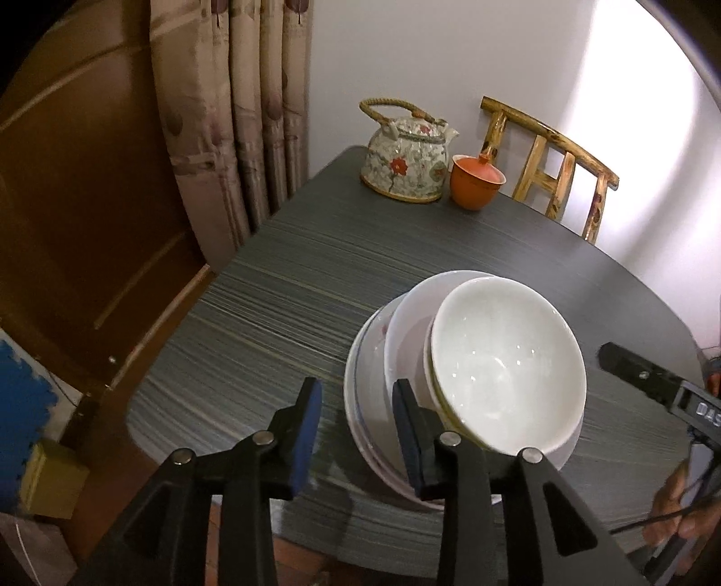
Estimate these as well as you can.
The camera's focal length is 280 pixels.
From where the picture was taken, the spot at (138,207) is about 51.6 centimetres away.
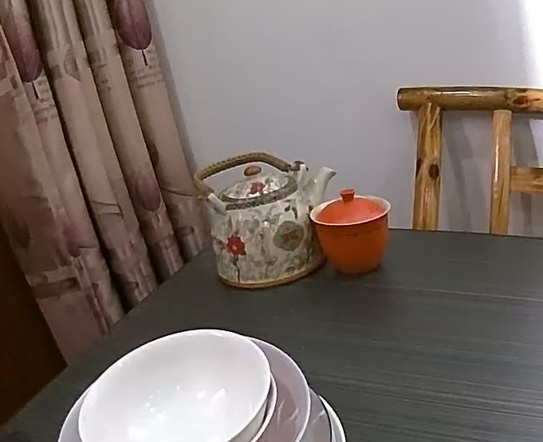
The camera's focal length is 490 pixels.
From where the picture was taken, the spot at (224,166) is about 64.3 centimetres away.
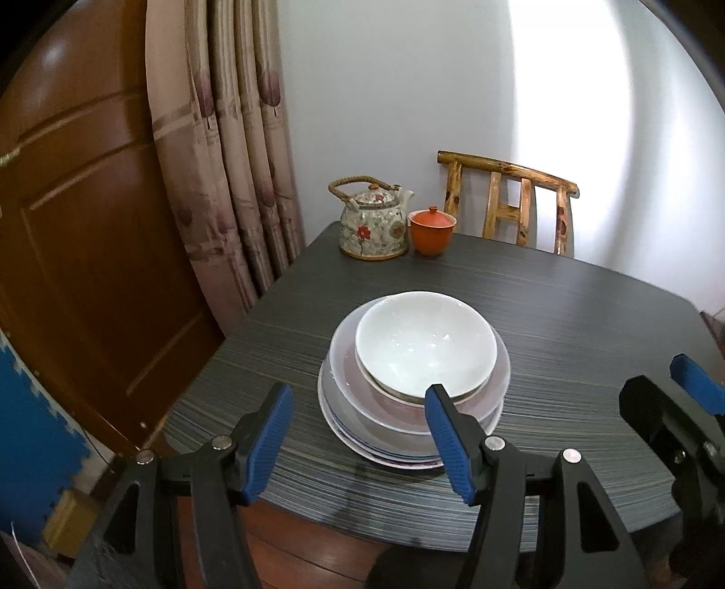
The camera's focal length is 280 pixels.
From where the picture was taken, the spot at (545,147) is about 51.9 centimetres away.
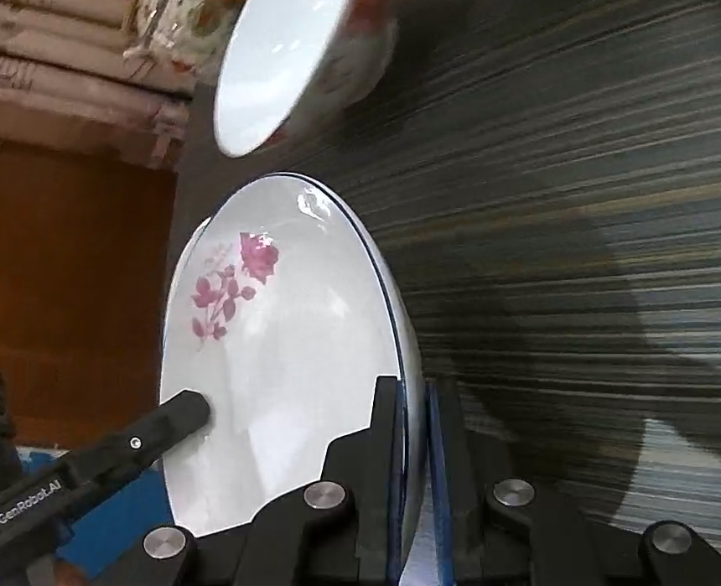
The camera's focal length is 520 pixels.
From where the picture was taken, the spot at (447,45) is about 21.9 centimetres away.
